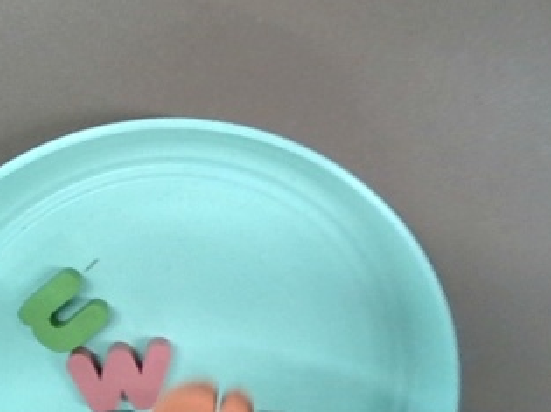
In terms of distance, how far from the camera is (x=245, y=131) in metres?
0.214

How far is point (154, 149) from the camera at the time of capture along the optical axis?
219 millimetres

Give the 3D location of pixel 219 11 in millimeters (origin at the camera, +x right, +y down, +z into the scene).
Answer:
(-19, -67, 231)

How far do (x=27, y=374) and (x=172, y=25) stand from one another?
13.2 cm

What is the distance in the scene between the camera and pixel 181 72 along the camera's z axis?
23.2 cm

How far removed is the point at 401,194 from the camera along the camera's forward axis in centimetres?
25.3

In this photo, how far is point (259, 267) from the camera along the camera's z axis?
9.52 inches

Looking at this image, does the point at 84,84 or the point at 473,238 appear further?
the point at 473,238

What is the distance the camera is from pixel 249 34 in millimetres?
234

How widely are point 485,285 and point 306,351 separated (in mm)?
75

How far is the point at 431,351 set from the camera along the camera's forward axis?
24.1 cm

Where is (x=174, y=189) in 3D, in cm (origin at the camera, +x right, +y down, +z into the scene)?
(-3.5, -0.6, 23.0)

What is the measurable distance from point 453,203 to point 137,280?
120mm

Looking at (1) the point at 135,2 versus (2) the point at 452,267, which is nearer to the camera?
(1) the point at 135,2

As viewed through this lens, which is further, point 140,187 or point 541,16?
point 541,16

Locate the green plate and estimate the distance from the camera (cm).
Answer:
[258, 226], 23.8 cm

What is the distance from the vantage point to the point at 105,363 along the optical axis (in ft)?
0.773

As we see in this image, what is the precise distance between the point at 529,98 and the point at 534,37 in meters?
0.022
